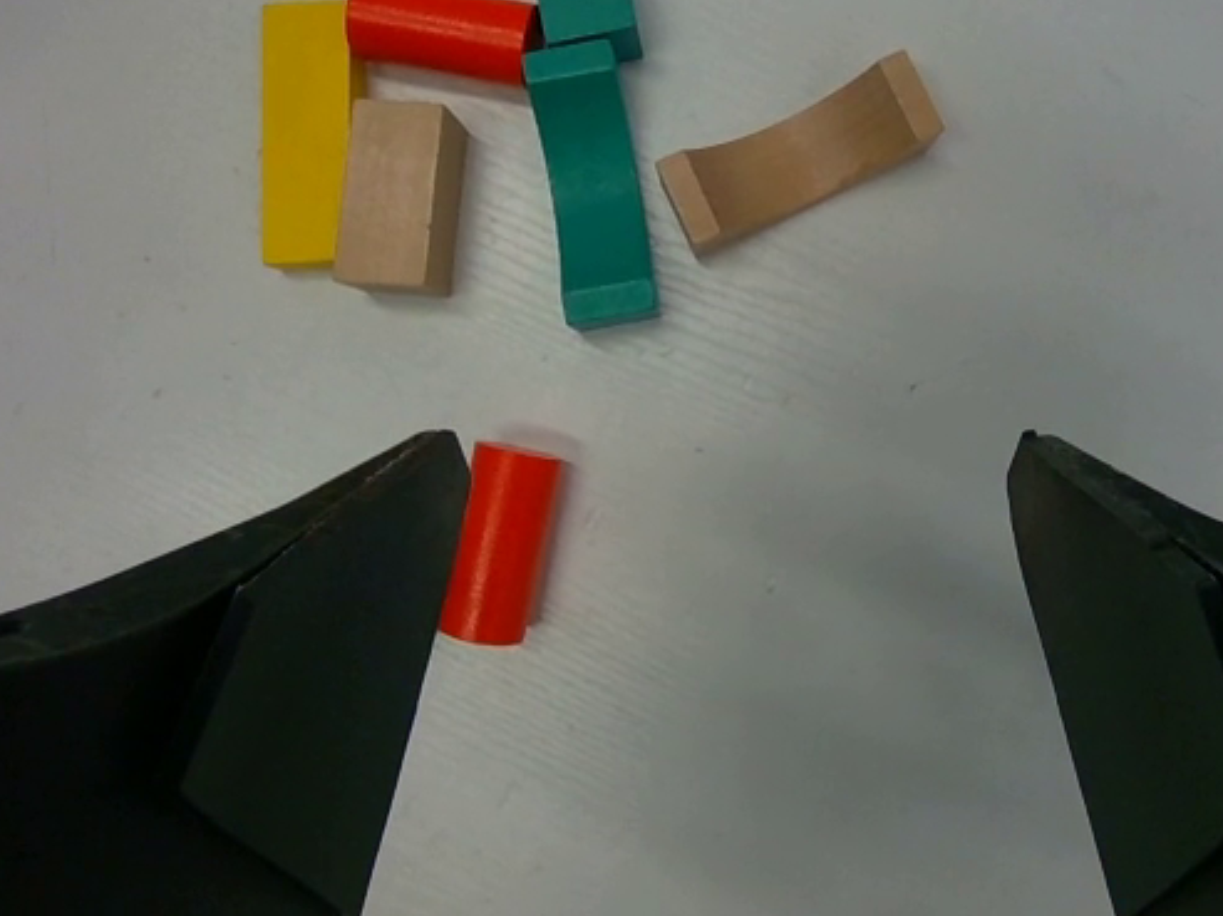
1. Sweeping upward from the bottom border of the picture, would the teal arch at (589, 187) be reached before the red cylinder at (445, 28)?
Yes.
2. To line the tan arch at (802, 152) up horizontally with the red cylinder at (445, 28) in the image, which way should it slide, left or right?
Left.
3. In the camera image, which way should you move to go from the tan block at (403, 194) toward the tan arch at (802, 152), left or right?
Right.
